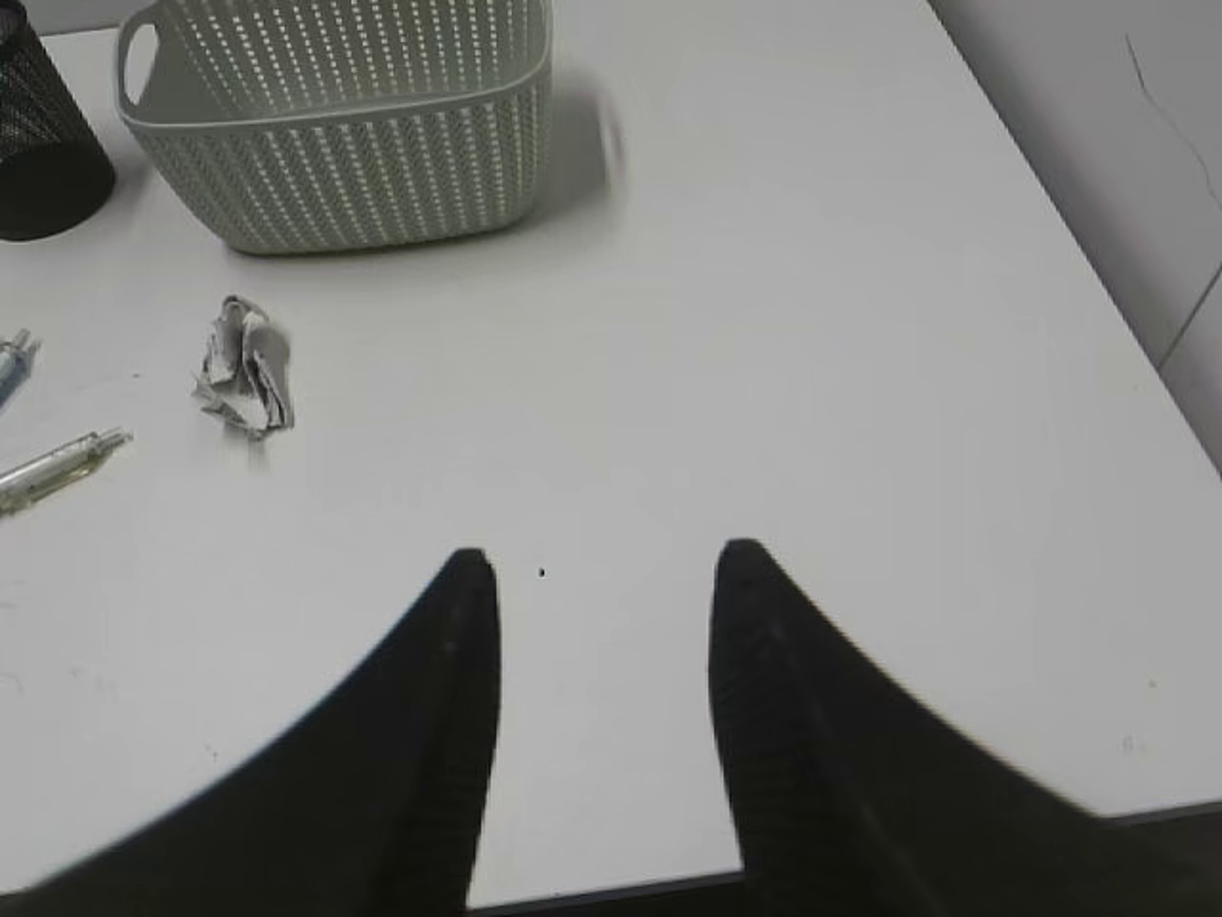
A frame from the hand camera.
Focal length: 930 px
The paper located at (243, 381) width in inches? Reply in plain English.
It measures about 1.5 in.
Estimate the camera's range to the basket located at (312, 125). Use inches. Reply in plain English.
Approximately 16.4 in.
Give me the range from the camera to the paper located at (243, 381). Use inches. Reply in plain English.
I'd say 17.1 in.
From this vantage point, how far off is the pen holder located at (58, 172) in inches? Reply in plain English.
Depth: 19.8 in.
